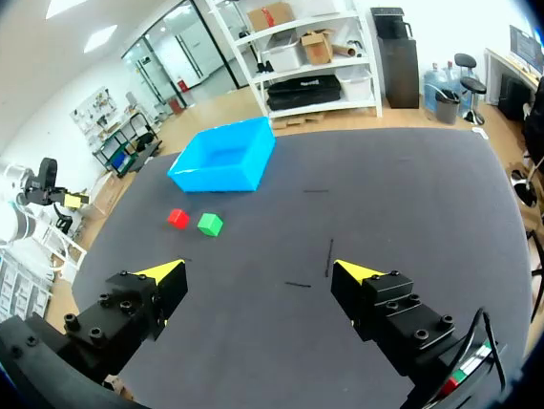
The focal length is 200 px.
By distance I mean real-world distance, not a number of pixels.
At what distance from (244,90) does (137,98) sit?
269.0 cm

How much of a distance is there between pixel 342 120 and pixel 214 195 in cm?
160.9

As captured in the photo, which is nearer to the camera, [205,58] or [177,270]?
[177,270]

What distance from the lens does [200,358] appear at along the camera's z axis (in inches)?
8.79

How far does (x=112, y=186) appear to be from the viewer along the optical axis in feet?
8.655

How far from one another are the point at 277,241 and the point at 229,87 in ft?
12.703

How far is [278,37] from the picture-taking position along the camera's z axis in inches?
51.99

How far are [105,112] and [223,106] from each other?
2.955 m

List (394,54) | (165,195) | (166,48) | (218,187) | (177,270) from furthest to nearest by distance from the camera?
1. (166,48)
2. (394,54)
3. (165,195)
4. (218,187)
5. (177,270)

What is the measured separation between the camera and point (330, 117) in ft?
5.712

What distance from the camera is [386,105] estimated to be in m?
1.579

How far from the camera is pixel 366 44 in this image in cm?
104.0

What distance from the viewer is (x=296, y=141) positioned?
455 mm

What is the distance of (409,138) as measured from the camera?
13.26 inches

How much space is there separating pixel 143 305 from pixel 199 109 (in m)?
3.991

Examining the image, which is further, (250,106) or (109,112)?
(109,112)

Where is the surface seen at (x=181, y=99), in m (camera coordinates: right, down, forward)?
(-1.919, -2.216, 3.586)

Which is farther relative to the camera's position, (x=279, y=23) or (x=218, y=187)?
(x=279, y=23)

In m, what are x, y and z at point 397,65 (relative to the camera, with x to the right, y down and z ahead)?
(1.079, -1.151, 1.155)

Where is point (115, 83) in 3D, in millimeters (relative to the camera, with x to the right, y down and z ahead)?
(-3631, -2750, 2965)

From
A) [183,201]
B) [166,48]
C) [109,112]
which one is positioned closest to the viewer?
[183,201]

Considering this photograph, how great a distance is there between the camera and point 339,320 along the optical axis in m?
0.210

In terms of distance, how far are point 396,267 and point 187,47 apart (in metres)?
4.375
